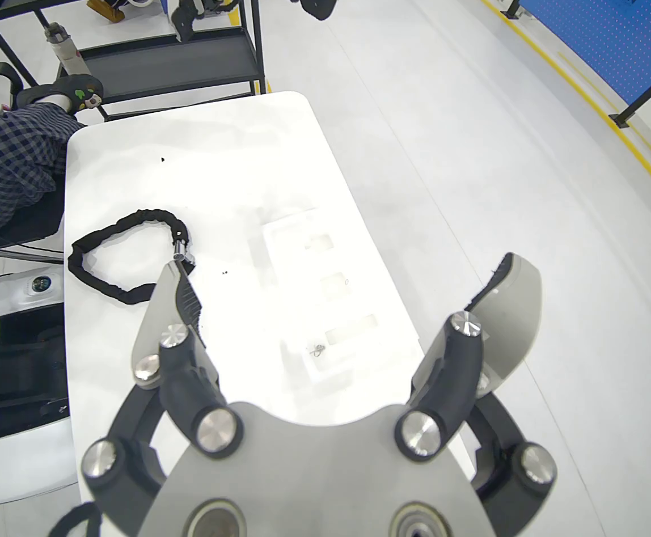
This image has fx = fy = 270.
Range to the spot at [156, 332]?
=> About 3.6in.
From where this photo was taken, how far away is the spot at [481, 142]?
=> It's 59.6in away.
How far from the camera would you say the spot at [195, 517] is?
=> 2.0in, roughly.
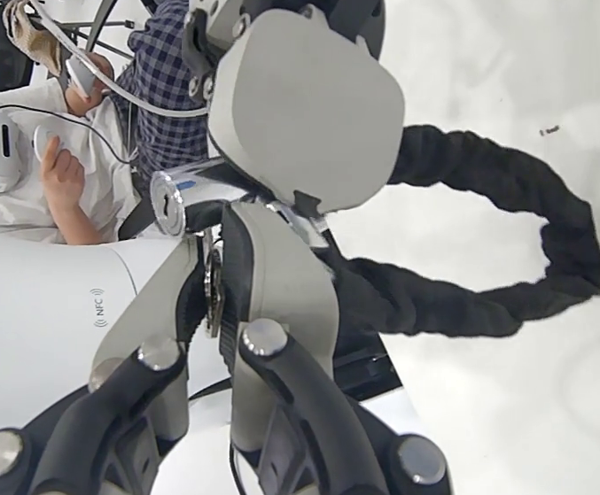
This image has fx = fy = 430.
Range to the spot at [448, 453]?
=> About 15.5in.
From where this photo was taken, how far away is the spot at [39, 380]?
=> It's 12.4in away.
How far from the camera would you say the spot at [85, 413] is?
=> 2.7in, roughly.
